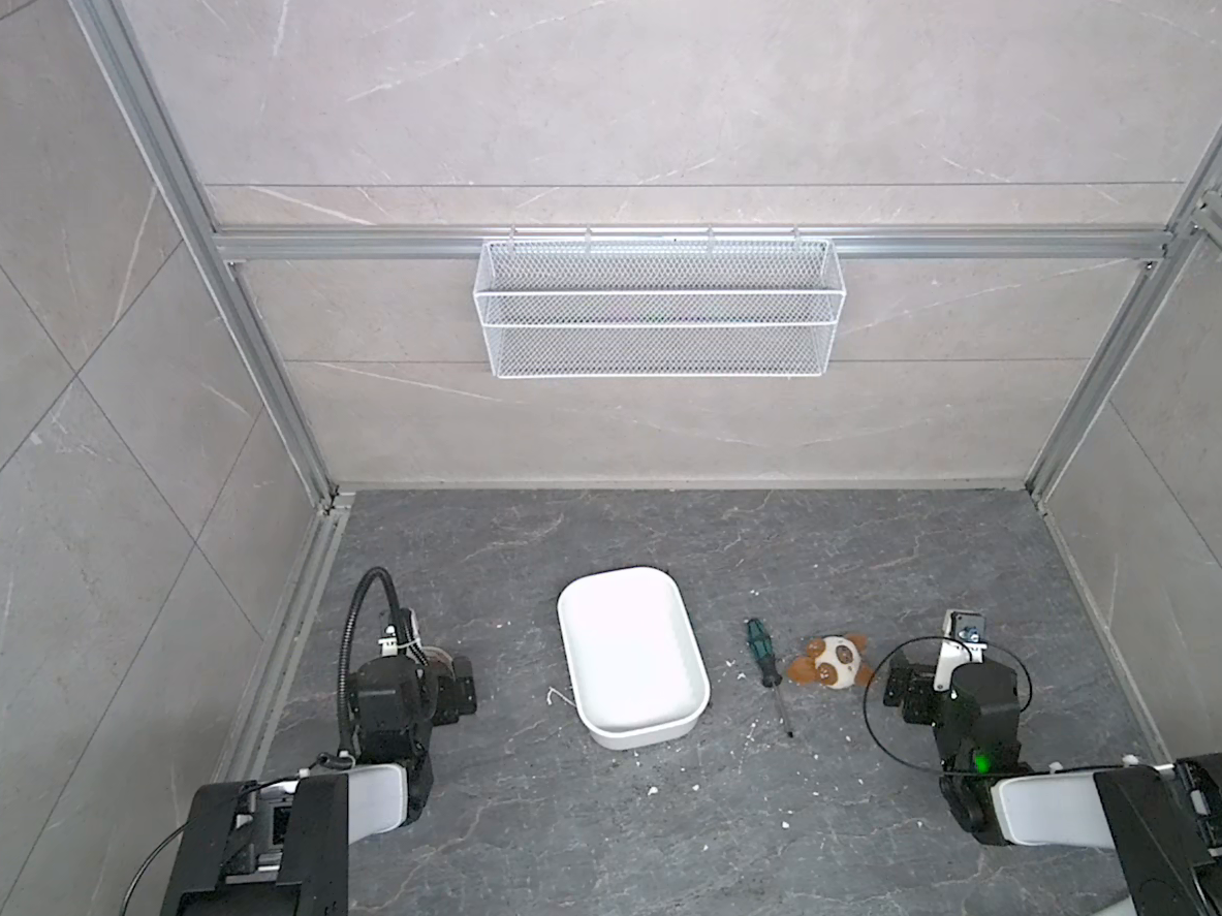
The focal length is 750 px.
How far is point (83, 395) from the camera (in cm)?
74.3
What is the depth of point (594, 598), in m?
1.041
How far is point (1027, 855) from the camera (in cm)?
86.2
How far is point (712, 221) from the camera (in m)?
0.927
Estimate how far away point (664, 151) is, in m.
0.859
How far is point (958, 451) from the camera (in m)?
1.226
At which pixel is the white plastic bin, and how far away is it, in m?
(638, 670), 1.013 m
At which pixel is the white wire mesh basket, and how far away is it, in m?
(539, 315), 0.900 m
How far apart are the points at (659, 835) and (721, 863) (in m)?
0.077
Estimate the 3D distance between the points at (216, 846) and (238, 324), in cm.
76.4
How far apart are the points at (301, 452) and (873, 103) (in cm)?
92.5
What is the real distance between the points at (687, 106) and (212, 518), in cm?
76.0
